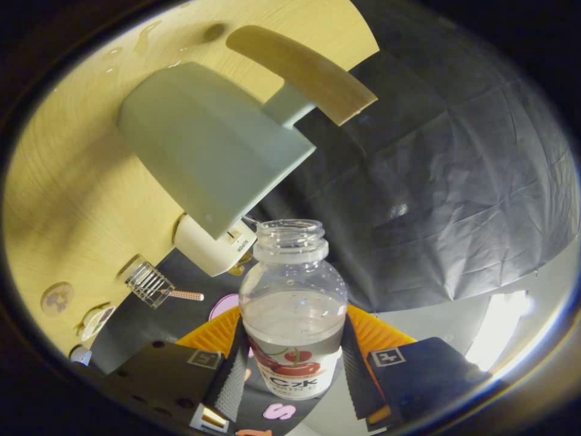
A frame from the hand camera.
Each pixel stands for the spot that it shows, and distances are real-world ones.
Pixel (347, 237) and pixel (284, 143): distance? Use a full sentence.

The straight-line distance between pixel (347, 237) and pixel (284, 143) is 94.3cm.

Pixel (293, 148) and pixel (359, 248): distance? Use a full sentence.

The straight-line distance between pixel (293, 148) and pixel (359, 248) is 97.9cm.

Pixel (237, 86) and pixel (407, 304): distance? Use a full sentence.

The straight-line distance between pixel (237, 86) and pixel (407, 304) is 147.9cm.

